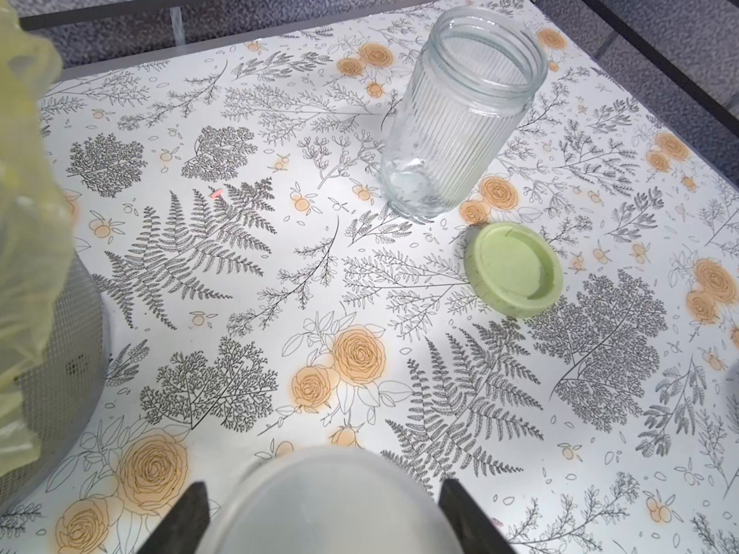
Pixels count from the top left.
Of the point at (349, 474) and the point at (419, 210), which lies nearer to the camera? Reply in plain English.
=> Depth-wise, of the point at (349, 474) and the point at (419, 210), the nearer is the point at (349, 474).
Checking: how far is the point at (122, 308) from my camera right now? Roughly is fine. Reply in plain English.
=> From the lens, the point at (122, 308) is about 25 cm away.
which one closer to camera, the point at (171, 17) or the point at (65, 473)? Reply in plain English.
=> Looking at the point at (171, 17) and the point at (65, 473), the camera sits closer to the point at (65, 473).
What is the depth value of the point at (70, 453)? Roughly is fine. Reply in plain English.
=> The depth at the point at (70, 453) is 20 cm.
